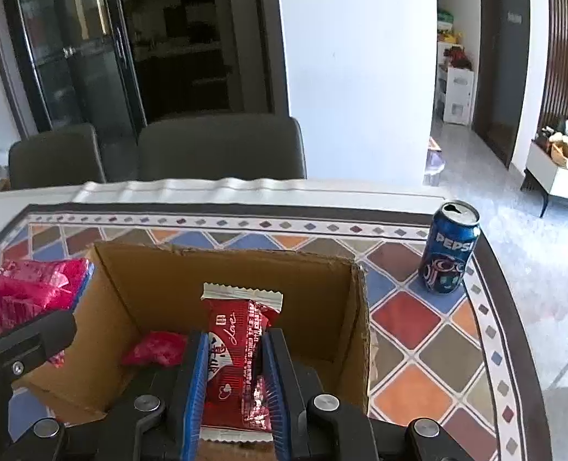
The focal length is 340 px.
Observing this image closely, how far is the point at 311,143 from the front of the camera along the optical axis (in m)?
1.396

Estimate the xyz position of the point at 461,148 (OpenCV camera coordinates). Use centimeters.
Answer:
(159.4, -72.9, 262.6)

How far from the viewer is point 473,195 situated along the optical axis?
2004 millimetres

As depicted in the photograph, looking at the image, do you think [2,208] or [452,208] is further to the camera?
[2,208]

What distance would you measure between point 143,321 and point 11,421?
0.221 metres

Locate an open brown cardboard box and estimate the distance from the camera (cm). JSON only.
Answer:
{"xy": [230, 271], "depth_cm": 26.6}

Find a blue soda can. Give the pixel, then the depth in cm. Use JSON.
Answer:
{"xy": [451, 249], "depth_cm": 36.2}

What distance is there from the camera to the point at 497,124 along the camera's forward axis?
2.598 metres

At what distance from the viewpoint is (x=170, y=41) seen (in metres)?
3.012

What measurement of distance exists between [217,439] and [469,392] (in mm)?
306

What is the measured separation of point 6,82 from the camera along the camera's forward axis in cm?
127.2

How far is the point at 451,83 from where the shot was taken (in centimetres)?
286.2

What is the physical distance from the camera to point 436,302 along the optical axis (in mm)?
397

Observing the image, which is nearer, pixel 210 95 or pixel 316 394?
pixel 316 394

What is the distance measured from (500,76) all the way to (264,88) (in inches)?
100.08

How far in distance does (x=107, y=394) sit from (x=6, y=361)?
244 mm

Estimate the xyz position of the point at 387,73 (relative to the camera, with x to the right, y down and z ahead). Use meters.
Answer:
(0.422, -0.614, 1.180)

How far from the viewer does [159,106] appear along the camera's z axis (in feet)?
10.717

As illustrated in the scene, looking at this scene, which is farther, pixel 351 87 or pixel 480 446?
pixel 351 87
